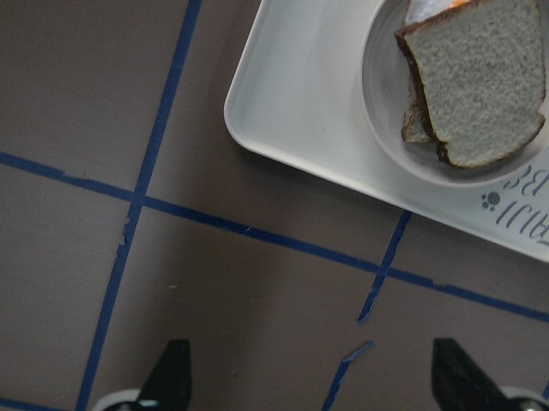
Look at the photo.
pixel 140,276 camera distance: 415 millimetres
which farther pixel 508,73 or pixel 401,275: pixel 401,275
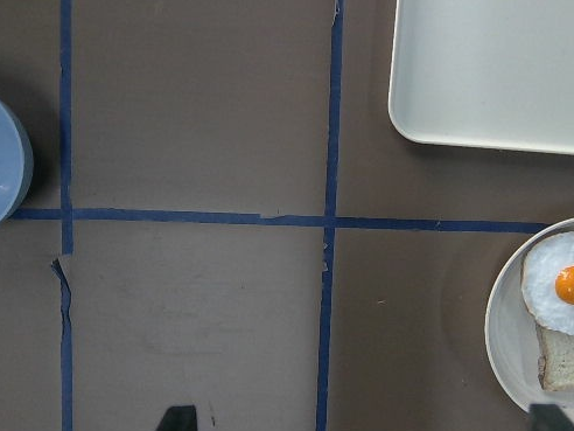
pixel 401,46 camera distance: 480 millimetres
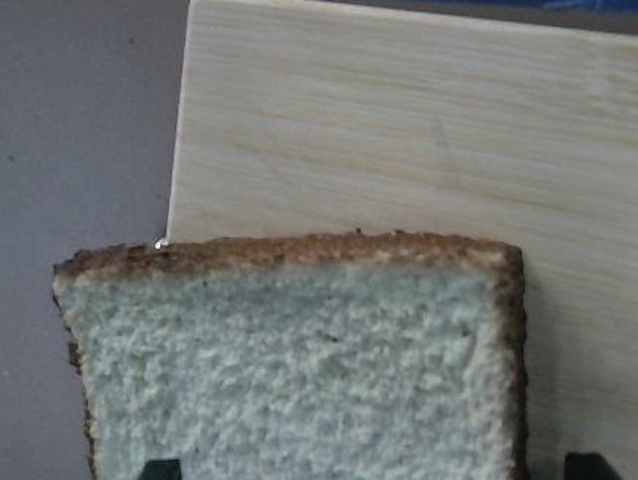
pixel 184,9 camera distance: 171 millimetres
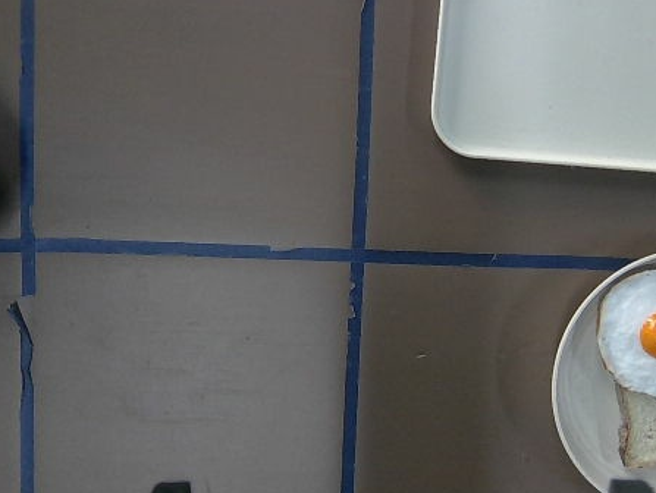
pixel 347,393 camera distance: 508 millimetres
